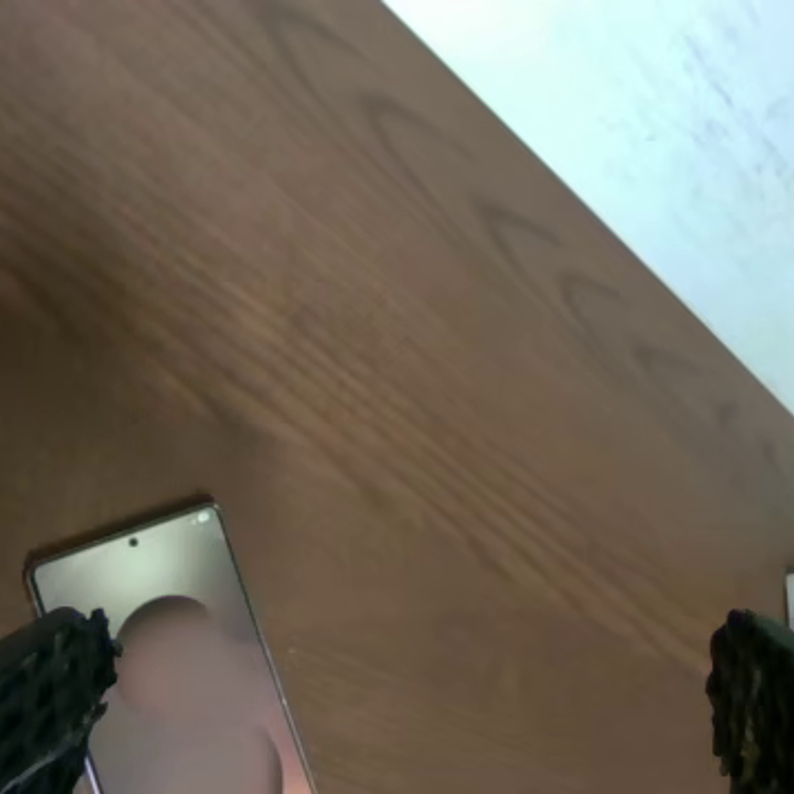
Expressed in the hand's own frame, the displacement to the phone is 0.083 metres left, 0.163 metres down and 0.117 metres forward.
